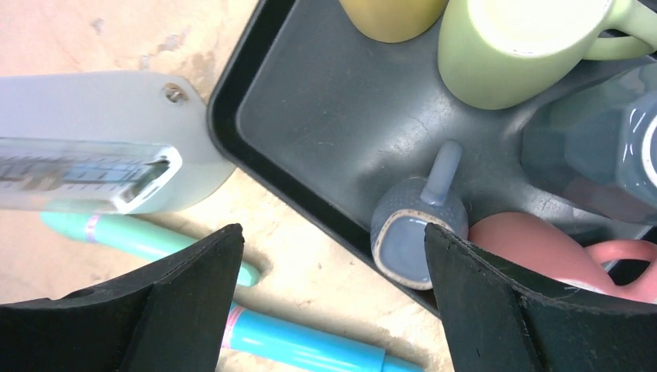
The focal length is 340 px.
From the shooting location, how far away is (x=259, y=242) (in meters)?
0.315

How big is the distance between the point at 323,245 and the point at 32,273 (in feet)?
1.264

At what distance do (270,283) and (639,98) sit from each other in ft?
0.946

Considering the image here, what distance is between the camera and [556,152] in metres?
0.176

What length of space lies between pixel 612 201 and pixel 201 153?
0.267 metres

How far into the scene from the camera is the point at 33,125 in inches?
7.10

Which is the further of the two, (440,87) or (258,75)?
(258,75)

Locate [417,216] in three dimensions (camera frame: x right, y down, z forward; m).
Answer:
(0.046, 0.014, 0.187)

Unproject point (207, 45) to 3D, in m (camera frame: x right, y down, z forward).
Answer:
(-0.116, -0.133, 0.305)

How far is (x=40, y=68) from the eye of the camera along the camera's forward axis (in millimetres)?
366

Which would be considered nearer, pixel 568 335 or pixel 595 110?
pixel 568 335

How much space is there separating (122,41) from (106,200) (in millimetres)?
175

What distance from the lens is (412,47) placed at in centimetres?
25.6

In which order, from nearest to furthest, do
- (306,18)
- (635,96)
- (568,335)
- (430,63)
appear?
(568,335) < (635,96) < (430,63) < (306,18)

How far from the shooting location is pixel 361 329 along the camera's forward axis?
0.976 feet

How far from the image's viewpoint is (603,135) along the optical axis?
145mm

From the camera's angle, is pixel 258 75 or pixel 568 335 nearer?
pixel 568 335

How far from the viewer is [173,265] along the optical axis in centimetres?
9.3

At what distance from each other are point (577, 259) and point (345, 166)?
16.9cm

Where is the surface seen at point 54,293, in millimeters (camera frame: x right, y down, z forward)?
(-341, 125, 404)

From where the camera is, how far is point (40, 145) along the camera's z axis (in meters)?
0.180

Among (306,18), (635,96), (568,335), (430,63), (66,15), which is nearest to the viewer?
(568,335)

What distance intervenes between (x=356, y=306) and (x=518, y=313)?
236mm
